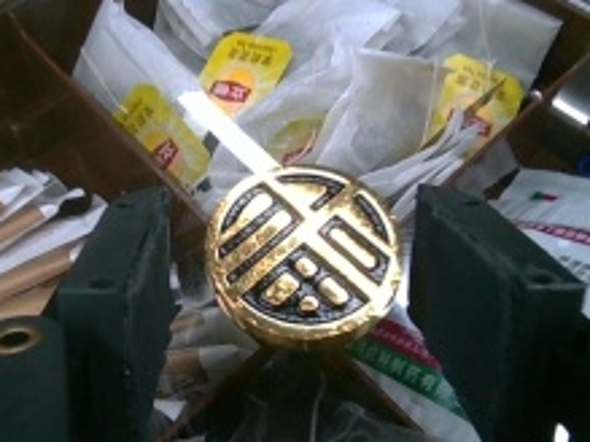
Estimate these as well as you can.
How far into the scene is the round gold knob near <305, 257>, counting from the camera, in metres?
0.093

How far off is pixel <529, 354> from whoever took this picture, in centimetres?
7.2

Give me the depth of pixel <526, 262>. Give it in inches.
3.0

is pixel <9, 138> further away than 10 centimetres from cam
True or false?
true

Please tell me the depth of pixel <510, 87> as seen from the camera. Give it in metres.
0.168

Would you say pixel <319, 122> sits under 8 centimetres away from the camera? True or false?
false

